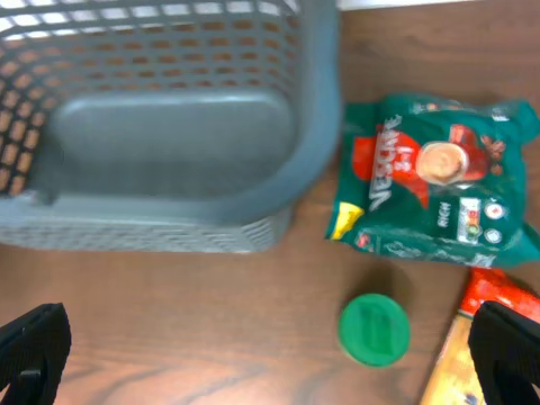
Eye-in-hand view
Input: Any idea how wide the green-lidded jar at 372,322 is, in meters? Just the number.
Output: 0.065
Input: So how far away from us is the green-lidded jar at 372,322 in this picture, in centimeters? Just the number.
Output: 34.5
